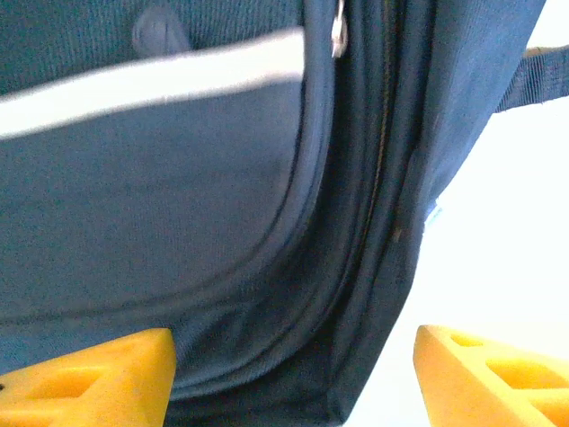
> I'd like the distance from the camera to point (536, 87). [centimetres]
Looks like 18.0 cm.
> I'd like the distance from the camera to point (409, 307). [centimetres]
Looks like 20.3 cm.
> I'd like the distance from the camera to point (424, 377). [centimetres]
Looks like 8.9 cm.
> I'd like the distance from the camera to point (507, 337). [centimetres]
Looks like 20.5 cm.
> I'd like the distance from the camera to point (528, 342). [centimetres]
Looks like 20.5 cm.
